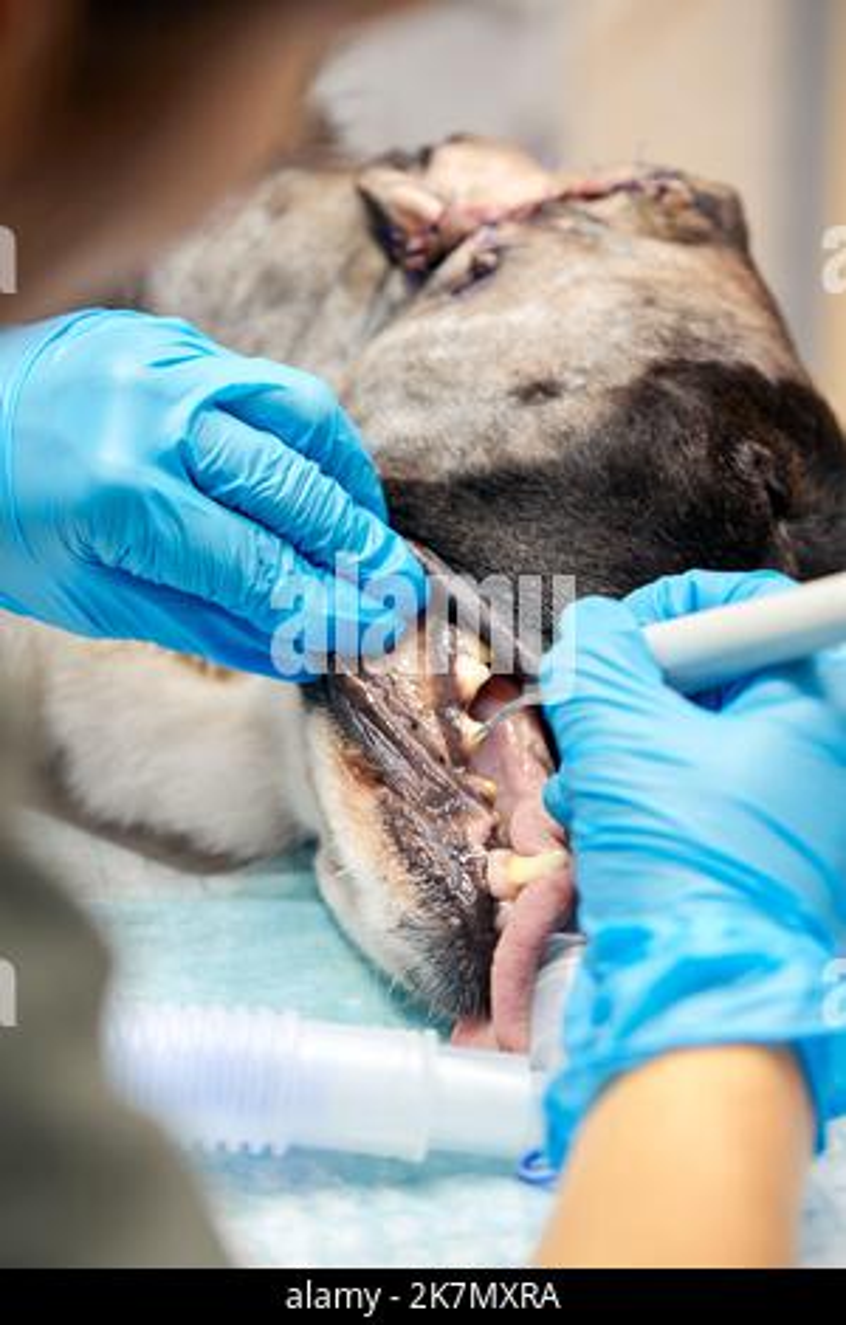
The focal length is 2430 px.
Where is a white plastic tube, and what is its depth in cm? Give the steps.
Location: (317, 1086)
Edge pixels: (108, 1058), (537, 1114)
Apparent size = sqrt((537 - 108)**2 + (1114 - 1058)**2) = 433 px
Physical size ~ 10.0 cm
Depth = focal length * physical size / apparent size = 2430 * 10.0 / 433 = 56.1 cm
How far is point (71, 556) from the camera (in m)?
0.61
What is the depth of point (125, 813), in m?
0.74
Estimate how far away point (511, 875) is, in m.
0.61
